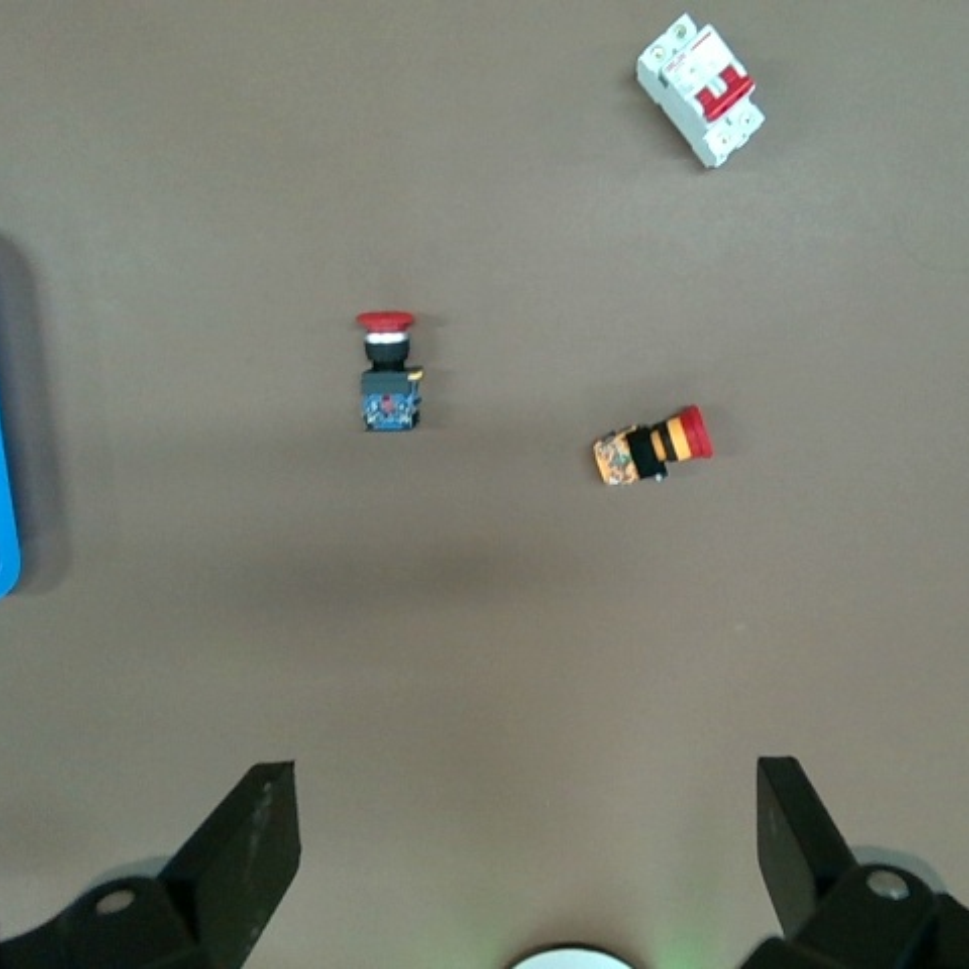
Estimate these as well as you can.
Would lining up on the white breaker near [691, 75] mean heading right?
yes
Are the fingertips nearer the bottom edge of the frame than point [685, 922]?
no
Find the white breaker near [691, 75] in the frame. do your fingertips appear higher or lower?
lower
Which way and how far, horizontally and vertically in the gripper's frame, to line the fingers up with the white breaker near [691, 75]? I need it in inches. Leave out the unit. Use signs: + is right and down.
(3.1, -10.2)
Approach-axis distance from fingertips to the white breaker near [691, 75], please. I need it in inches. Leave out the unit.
12.1
